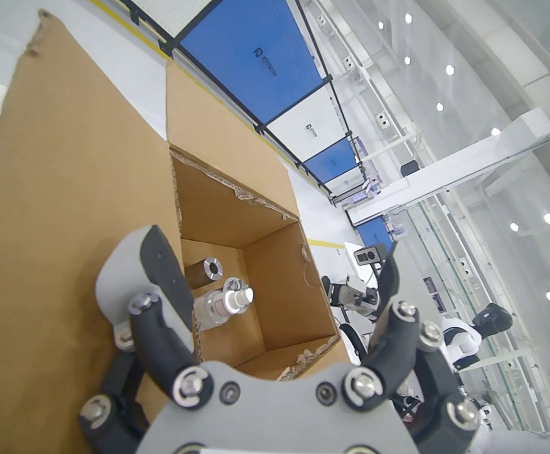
Comparing how far point x=424, y=323 and point x=197, y=159 are from the camera, the farther is point x=197, y=159.
Comparing how far point x=251, y=28 and point x=299, y=183 are from the camera, the farther is point x=299, y=183.
Comparing how far point x=449, y=75 and point x=278, y=161 are from the camera, the farther is point x=449, y=75.
The depth of point x=470, y=63 is 4.50 m.
Measured point to point, point x=251, y=28 and point x=449, y=75 are 5.51 m apart.
